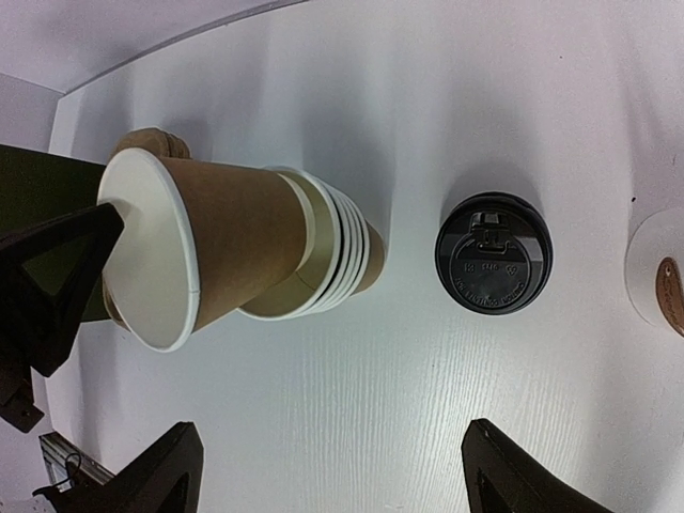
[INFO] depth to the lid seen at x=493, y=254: 25 centimetres
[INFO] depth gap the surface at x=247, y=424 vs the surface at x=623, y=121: 14 centimetres
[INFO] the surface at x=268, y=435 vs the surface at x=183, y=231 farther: the surface at x=268, y=435
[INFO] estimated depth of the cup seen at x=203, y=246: 12 centimetres
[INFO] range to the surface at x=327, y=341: 35 centimetres
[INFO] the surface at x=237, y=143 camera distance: 39 centimetres
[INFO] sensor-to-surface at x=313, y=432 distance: 35 centimetres
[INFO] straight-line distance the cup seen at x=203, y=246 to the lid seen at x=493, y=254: 20 centimetres
